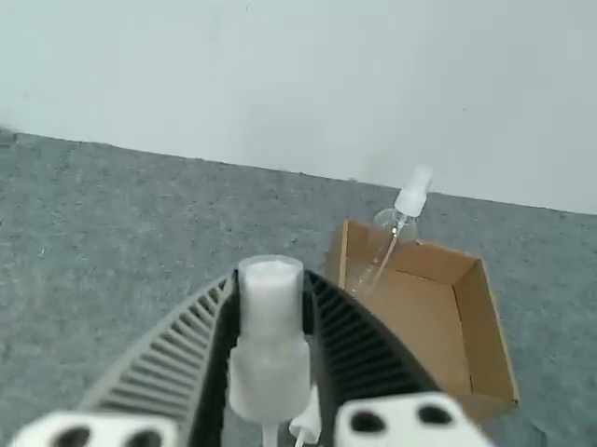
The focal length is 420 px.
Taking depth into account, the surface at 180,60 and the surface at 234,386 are 43.1 cm apart.
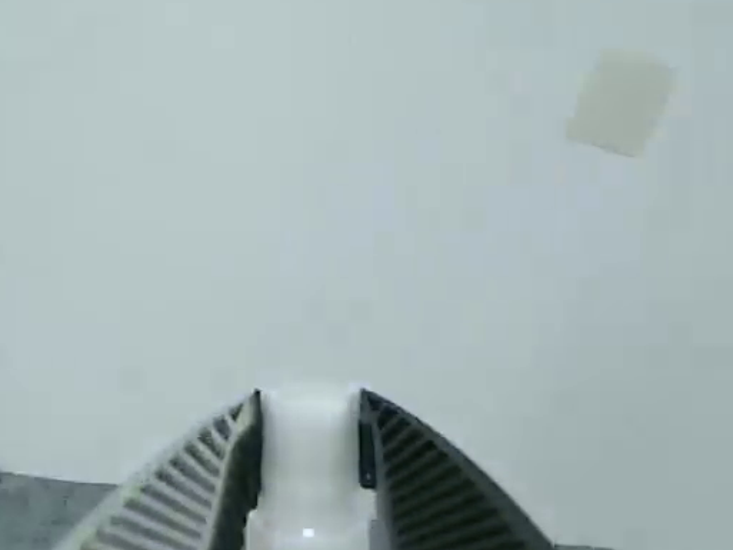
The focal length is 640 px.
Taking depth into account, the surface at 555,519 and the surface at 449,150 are 35.3 cm apart.
